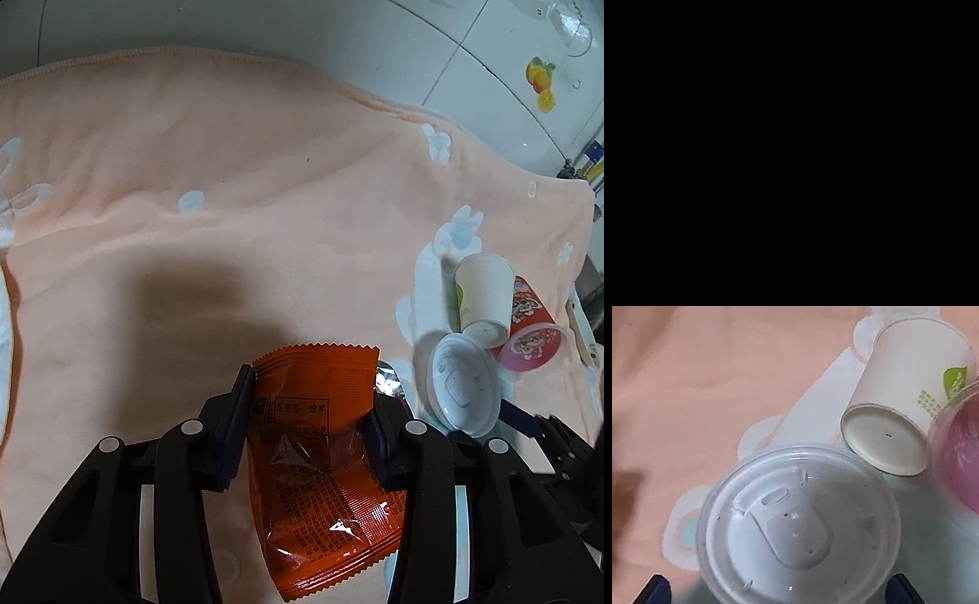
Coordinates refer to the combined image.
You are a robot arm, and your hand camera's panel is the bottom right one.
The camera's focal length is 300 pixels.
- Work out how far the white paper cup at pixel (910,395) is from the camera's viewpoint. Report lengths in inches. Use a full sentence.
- The white paper cup at pixel (910,395) is at a depth of 5.3 inches.
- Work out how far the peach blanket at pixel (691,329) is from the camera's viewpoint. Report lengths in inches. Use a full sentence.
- The peach blanket at pixel (691,329) is at a depth of 9.0 inches.
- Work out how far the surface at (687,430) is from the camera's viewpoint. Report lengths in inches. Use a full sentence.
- The surface at (687,430) is at a depth of 8.4 inches.
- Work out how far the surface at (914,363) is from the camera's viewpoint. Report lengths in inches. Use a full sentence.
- The surface at (914,363) is at a depth of 5.7 inches.
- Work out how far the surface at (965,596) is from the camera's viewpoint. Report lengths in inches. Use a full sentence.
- The surface at (965,596) is at a depth of 4.4 inches.
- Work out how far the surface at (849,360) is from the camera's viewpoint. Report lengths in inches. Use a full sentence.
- The surface at (849,360) is at a depth of 9.5 inches.
